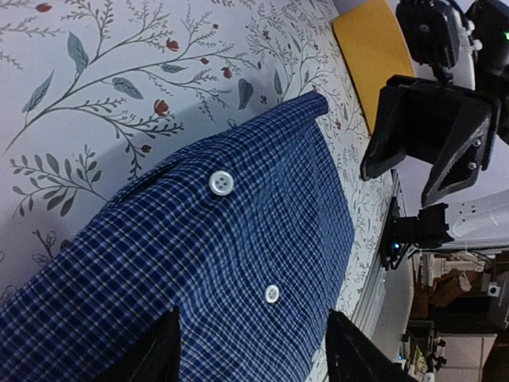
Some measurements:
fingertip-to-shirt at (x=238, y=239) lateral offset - 0.8 cm left
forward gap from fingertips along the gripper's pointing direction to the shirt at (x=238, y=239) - 5.8 cm
